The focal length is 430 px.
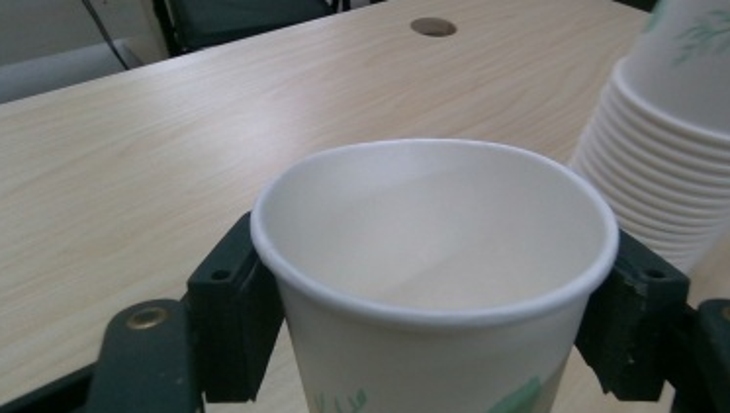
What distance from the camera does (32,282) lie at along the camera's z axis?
213 mm

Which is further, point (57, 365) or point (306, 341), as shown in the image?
point (57, 365)

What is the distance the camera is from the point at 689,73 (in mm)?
141

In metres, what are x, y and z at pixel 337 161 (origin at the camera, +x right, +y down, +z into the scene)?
(-0.006, -0.010, 0.094)

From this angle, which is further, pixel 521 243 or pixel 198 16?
pixel 198 16

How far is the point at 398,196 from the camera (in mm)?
100

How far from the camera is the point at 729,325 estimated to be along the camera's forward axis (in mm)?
59

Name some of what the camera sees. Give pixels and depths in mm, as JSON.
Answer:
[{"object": "cup", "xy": [435, 292], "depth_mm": 112}]

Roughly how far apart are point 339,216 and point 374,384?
1.65 inches

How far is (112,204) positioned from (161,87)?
0.133 metres

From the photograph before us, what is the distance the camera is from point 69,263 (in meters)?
0.221

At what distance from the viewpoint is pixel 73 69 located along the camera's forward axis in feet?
4.151

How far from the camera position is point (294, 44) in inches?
15.90

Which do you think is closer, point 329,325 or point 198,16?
point 329,325

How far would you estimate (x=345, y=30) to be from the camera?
0.429m

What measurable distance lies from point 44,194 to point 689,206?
0.333m

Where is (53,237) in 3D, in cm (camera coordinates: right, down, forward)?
(-16.8, 1.7, 23.3)

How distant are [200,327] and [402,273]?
0.054 metres
